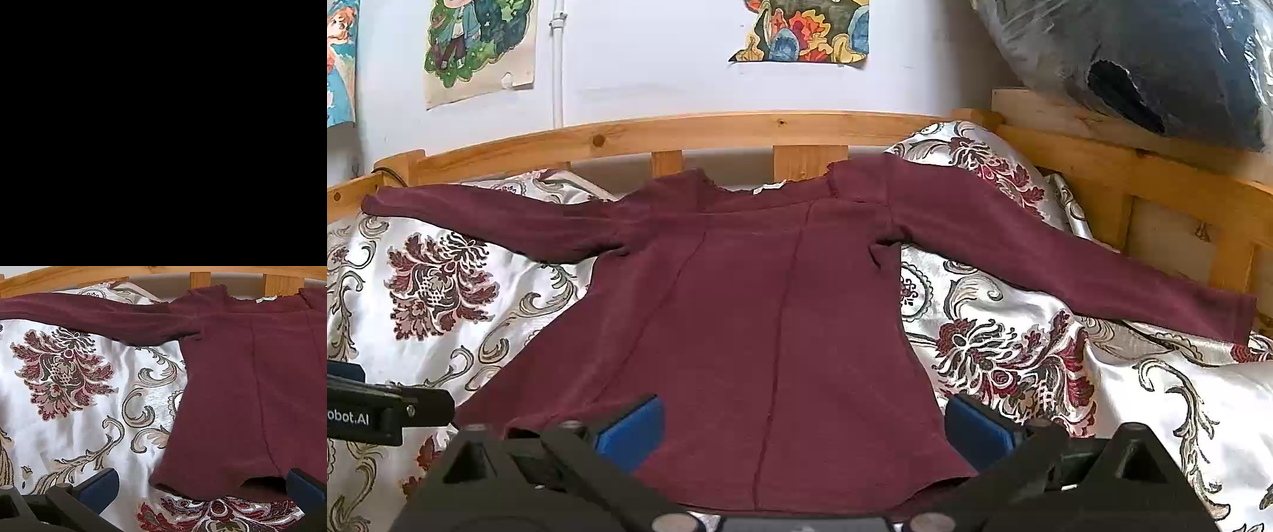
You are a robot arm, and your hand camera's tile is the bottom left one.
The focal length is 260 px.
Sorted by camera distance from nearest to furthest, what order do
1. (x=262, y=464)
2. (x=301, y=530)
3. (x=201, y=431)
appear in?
1. (x=301, y=530)
2. (x=262, y=464)
3. (x=201, y=431)

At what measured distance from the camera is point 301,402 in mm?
327

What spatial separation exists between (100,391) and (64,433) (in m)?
0.094

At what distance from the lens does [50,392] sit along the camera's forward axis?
328 mm

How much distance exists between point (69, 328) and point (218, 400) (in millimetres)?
287

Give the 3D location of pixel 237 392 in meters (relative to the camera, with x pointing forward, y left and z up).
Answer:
(0.349, -0.102, 0.009)

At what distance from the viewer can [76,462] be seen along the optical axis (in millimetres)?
281

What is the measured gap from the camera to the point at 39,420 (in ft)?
0.971

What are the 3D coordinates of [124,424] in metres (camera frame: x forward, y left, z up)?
(0.337, 0.052, -0.033)

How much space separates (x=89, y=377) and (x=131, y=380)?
0.217 ft

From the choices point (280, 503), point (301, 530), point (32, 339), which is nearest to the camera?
point (301, 530)

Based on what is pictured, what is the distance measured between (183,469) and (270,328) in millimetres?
348

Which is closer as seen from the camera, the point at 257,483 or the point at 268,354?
the point at 257,483

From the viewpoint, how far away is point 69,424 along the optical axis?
0.317 metres

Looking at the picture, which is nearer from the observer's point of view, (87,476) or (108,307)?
(87,476)

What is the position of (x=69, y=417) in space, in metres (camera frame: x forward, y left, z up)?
(0.325, 0.123, -0.023)

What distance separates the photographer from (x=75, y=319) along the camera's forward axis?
42.9 centimetres

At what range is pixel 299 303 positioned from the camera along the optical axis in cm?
52.6

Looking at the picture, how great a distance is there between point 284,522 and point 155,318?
412 mm

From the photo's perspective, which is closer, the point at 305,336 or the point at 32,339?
the point at 32,339

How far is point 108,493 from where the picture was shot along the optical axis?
127mm

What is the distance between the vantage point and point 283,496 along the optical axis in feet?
0.738

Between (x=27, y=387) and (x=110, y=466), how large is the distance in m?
0.155
